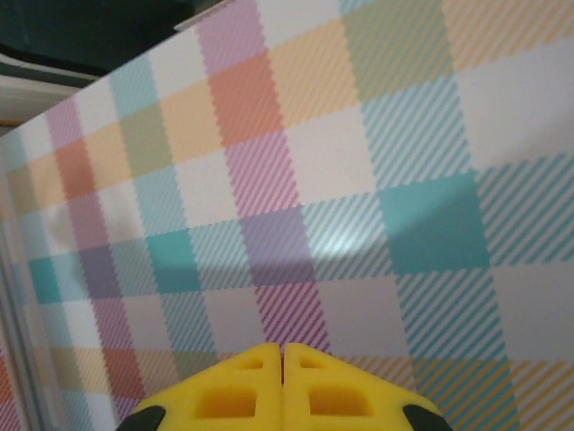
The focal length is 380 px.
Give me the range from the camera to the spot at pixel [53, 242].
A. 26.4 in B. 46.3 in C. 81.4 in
A.

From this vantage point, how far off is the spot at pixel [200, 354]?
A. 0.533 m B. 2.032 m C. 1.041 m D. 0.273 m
A.

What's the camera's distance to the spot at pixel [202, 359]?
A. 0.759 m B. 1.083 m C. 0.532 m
C.

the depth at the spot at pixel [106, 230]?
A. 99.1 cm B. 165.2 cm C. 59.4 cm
C.

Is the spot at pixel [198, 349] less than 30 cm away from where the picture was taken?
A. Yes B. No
B.

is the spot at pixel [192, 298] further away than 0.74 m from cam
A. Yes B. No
B.

